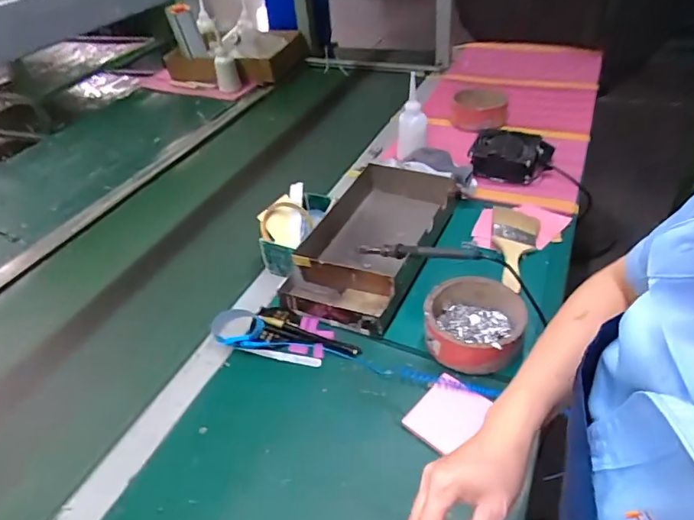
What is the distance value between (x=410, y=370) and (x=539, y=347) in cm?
21.5

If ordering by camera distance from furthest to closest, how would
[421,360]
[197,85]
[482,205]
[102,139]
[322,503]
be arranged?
1. [197,85]
2. [102,139]
3. [482,205]
4. [421,360]
5. [322,503]

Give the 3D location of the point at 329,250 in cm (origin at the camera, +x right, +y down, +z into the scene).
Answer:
(-2.9, -1.5, 78.9)

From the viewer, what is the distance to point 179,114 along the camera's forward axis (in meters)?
1.349

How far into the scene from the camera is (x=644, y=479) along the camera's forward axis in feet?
0.770

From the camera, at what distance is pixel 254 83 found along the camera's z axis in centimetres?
142.3

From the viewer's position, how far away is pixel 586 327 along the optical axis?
40.5 cm

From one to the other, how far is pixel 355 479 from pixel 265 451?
106 mm

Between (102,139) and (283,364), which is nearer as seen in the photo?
(283,364)

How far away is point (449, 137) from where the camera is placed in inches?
41.49

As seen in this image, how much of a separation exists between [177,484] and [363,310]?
0.297 m

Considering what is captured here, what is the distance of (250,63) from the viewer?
4.534 feet

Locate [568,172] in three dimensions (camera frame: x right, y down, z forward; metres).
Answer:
(0.417, -0.164, 0.914)

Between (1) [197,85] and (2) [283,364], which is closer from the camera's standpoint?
(2) [283,364]

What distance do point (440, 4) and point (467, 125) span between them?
1.528 ft

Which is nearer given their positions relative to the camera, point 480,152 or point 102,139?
point 480,152

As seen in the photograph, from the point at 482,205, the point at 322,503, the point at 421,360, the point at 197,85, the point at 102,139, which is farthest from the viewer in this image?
the point at 197,85

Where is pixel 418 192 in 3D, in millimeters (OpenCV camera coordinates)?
(127, -120, 865)

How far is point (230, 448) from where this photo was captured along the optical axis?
0.549 metres

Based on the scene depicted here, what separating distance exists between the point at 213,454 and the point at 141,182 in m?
0.718

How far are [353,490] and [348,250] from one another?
380mm

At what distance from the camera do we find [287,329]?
664 millimetres

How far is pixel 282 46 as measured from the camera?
1.498 m
